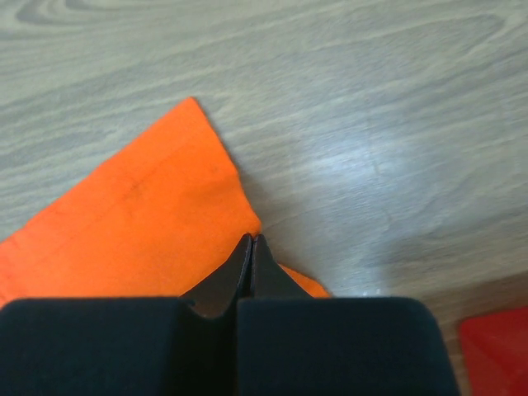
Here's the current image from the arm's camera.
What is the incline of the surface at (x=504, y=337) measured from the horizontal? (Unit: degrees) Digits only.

79

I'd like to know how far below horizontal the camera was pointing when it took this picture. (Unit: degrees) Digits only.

85

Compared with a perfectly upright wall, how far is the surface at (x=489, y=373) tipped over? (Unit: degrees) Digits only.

10

